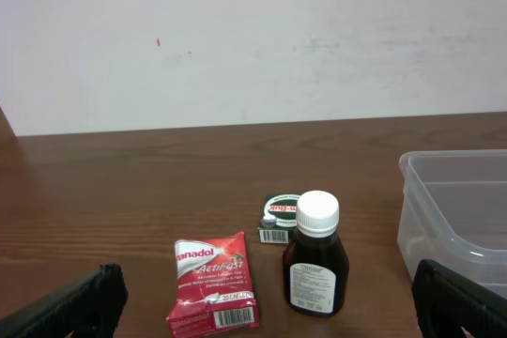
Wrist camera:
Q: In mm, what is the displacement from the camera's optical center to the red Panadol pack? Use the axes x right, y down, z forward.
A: (-37, 109, 237)
